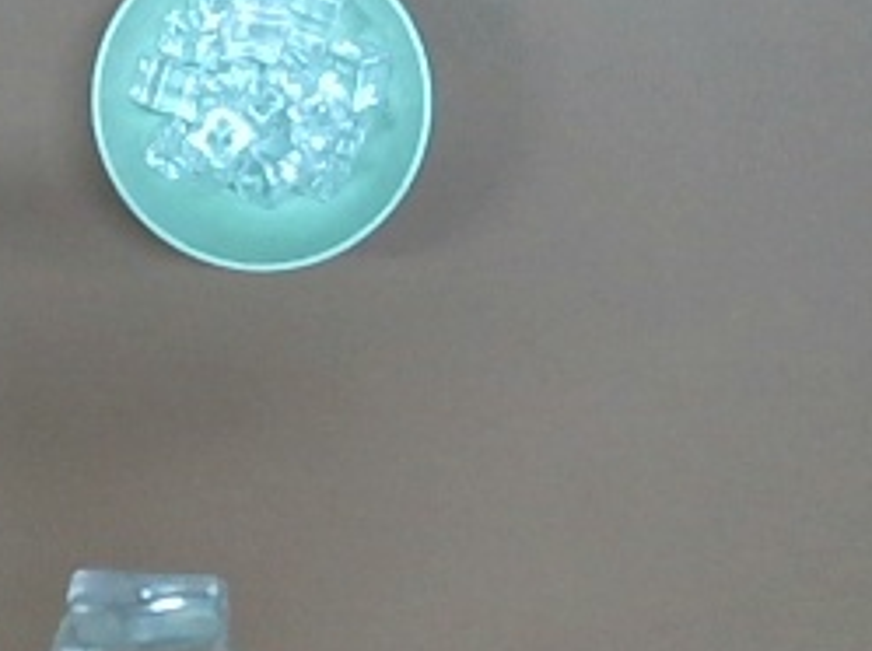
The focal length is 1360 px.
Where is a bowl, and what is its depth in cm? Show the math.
Position in the image: (201, 218)
Edge pixels: (92, 101), (428, 101)
Span in the image = 428 - 92 = 336 px
Real span ~ 14.0 cm
Distance = focal length * real span / span in the image = 1360 * 14.0 / 336 = 56.7 cm
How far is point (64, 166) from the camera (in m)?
0.603
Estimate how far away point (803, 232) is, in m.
0.581
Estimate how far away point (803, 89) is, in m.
0.568
